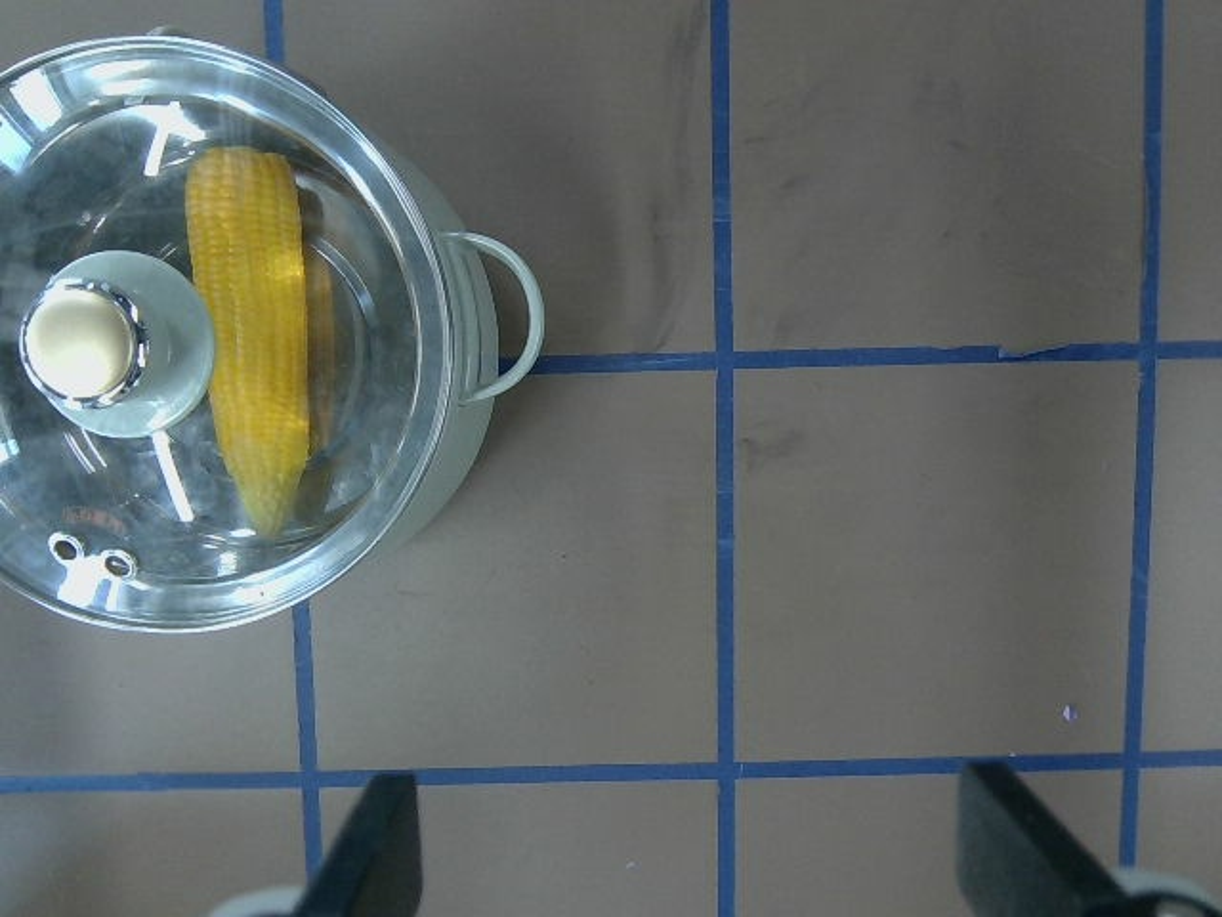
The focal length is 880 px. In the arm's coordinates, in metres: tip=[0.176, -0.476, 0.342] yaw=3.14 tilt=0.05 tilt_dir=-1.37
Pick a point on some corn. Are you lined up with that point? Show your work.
Corn: pixel (243, 218)
Going straight down, the gripper lands at: (645, 535)
Offset right in the image: about -0.169 m
Offset up in the image: about 0.154 m
Image right, in the arm's axes = (cos(yaw), sin(yaw)) = (cos(3.14), sin(3.14)) = (-1.000, 0.002)
Image up, in the arm's axes = (-sin(yaw), cos(yaw)) = (-0.002, -1.000)
Move = offset right * image right + offset up * image up = -0.169 * (-1.000, 0.002) + 0.154 * (-0.002, -1.000) = (0.169, -0.154) m
Target = tip + move = (0.176, -0.476) + (0.169, -0.154) = (0.345, -0.630) m
Length of the move = sqrt(0.169^2 + (-0.154)^2) = 0.229 m
Lined up (within 0.02 m)? 0.229 >= 0.02, so no
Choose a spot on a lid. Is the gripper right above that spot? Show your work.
Lid: pixel (226, 358)
Going straight down, the gripper lands at: (645, 535)
Offset right in the image: about -0.175 m
Offset up in the image: about 0.095 m
Image right, in the arm's axes = (cos(yaw), sin(yaw)) = (cos(3.14), sin(3.14)) = (-1.000, 0.002)
Image up, in the arm's axes = (-sin(yaw), cos(yaw)) = (-0.002, -1.000)
Move = offset right * image right + offset up * image up = -0.175 * (-1.000, 0.002) + 0.095 * (-0.002, -1.000) = (0.175, -0.095) m
Target = tip + move = (0.176, -0.476) + (0.175, -0.095) = (0.351, -0.571) m
Length of the move = sqrt(0.175^2 + (-0.095)^2) = 0.199 m
Lined up (within 0.02 m)? 0.199 >= 0.02, so no
